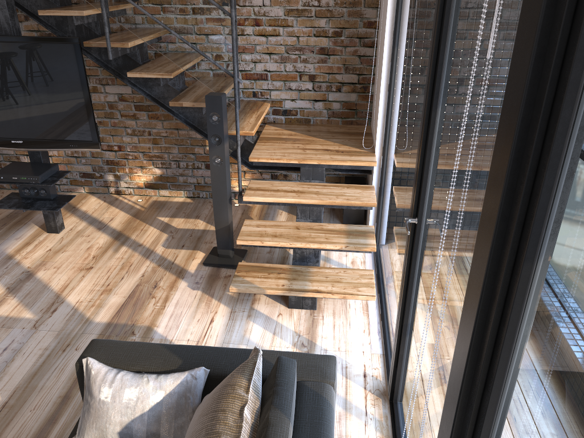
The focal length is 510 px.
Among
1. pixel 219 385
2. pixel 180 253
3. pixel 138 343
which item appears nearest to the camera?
pixel 219 385

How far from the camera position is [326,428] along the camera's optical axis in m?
1.65

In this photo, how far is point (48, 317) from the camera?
310cm

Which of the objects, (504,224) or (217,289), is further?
(217,289)

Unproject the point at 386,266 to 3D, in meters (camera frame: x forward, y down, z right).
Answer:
(3.08, 0.24, 0.58)

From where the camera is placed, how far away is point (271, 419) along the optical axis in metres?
1.54

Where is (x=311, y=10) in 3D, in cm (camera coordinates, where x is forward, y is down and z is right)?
(387, -166, 15)

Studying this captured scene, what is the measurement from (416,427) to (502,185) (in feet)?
4.38

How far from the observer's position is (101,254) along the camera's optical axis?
3.77 meters

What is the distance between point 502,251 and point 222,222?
274 cm

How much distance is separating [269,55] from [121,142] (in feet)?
5.10

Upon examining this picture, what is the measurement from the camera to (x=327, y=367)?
1.89 meters

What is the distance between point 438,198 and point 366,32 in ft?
8.51

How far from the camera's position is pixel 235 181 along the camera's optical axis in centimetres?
458

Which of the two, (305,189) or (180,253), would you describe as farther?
(180,253)

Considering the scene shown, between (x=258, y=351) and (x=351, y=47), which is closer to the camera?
(x=258, y=351)

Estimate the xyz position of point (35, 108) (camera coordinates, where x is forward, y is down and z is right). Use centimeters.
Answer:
(345, -81, -175)

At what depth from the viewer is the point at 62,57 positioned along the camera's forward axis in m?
3.26

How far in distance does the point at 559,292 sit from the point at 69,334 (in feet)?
9.24

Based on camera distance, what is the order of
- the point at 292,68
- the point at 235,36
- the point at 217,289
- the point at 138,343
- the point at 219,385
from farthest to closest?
the point at 292,68 > the point at 217,289 > the point at 235,36 > the point at 138,343 > the point at 219,385

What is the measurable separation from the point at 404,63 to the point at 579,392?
2328 mm

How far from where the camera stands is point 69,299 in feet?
10.7

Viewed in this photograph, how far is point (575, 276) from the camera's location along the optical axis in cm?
72
